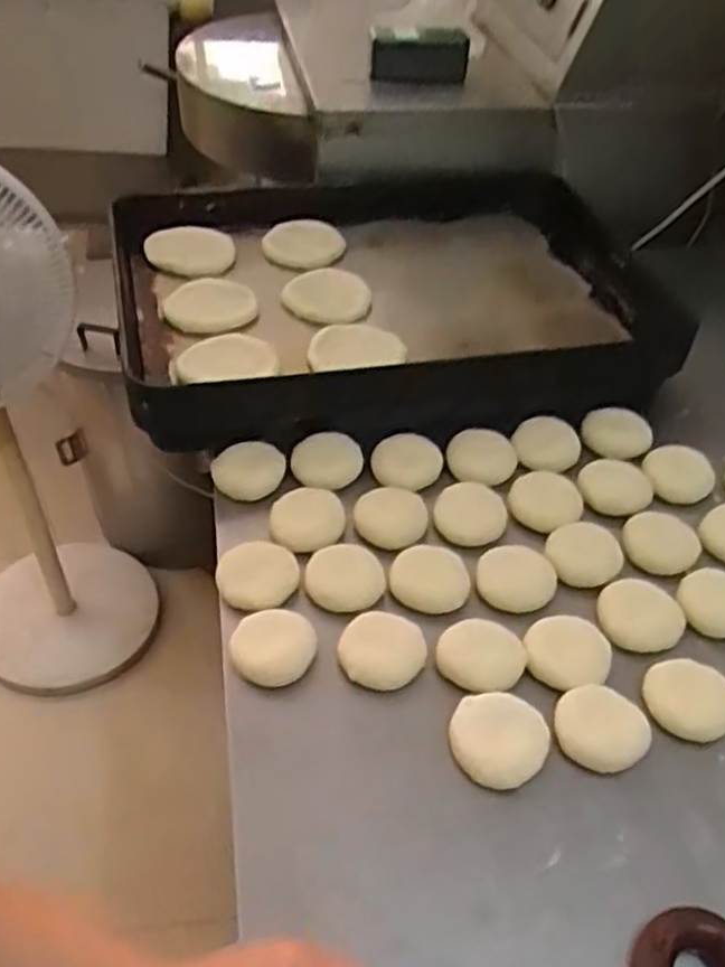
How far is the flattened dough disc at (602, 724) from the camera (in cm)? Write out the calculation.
Edges: (553, 730), (652, 731)
Real span ≈ 7.4 cm
Span in the image = √((652 − 553)² + (731 − 730)²) = 99 px
Focal length ≈ 810 px
Distance = focal length × real span / span in the image = 810 × 7.4 / 99 = 60.5 cm
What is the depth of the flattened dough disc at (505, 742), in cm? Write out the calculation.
Edges: (448, 741), (551, 741)
Real span ≈ 7.6 cm
Span in the image = 551 − 448 = 103 px
Distance = focal length × real span / span in the image = 810 × 7.6 / 103 = 59.8 cm
